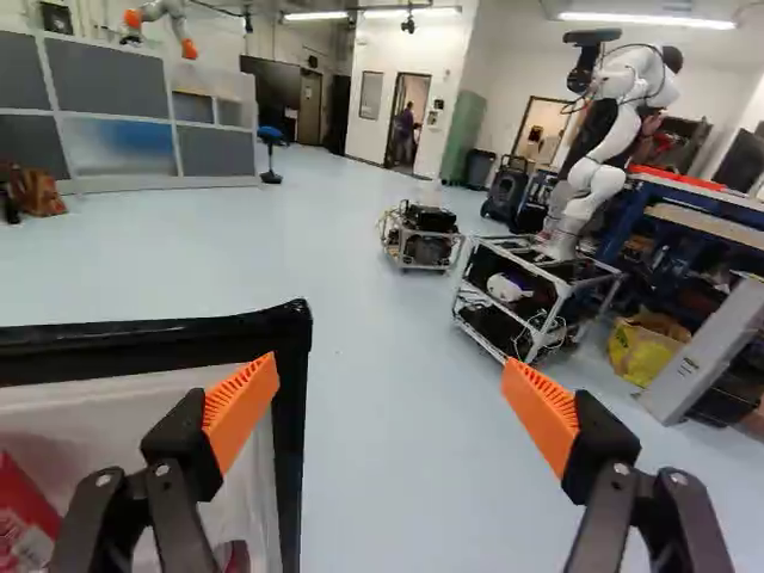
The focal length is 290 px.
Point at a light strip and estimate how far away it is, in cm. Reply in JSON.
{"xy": [571, 17], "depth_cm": 471.2}
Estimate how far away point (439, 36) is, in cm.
547.2
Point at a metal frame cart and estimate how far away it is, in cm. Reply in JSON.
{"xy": [540, 322], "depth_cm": 135.2}
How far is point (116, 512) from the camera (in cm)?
9.3
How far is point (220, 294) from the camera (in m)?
1.593
